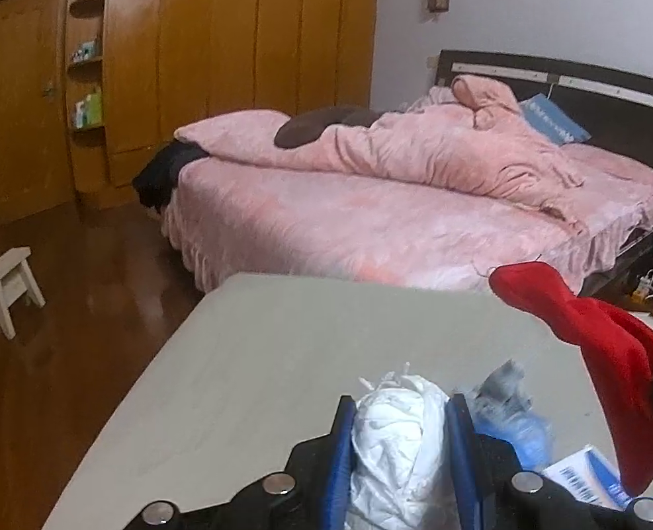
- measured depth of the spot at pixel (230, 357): 39.2 cm
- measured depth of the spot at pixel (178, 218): 152.3 cm
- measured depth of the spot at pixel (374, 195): 102.2 cm
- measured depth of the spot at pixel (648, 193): 134.1 cm
